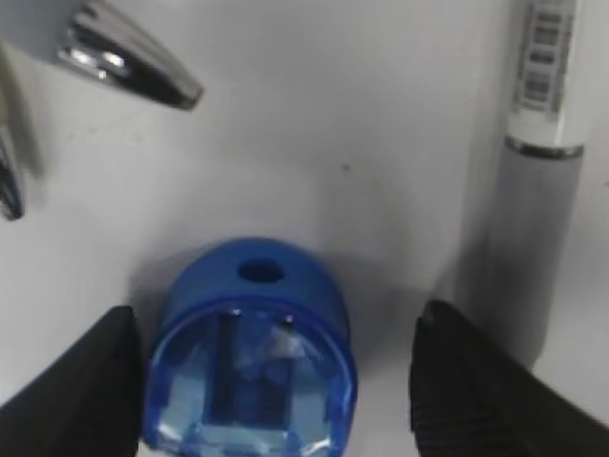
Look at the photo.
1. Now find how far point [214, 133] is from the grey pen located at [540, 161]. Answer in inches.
About 2.0 inches.
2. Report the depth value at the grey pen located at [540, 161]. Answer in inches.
About 3.8 inches.
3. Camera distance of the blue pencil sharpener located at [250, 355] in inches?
About 4.2 inches.
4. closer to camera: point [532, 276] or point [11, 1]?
Point [11, 1].
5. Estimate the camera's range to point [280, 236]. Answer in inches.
About 4.6 inches.
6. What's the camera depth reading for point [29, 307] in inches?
About 4.8 inches.
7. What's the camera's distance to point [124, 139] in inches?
About 4.2 inches.
